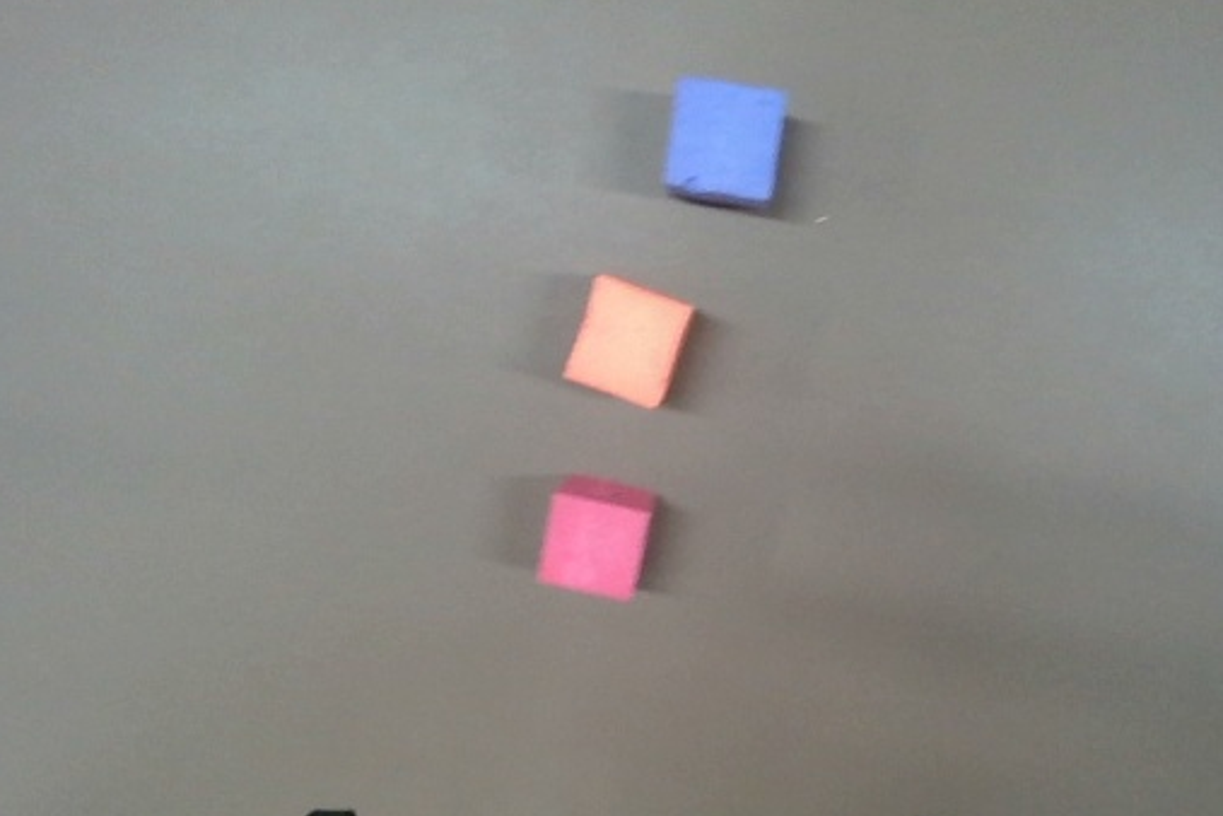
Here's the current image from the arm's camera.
Does the orange block surpass 4.8 centimeters in width? Yes
Would the pinkish-red cube seen at (594, 539) make it through a 14 centimeters-wide passage? Yes
Estimate the real-world distance between the purple-blue cube seen at (727, 138) and the orange block seen at (628, 344). Answer in cm. Just the number. 12.8
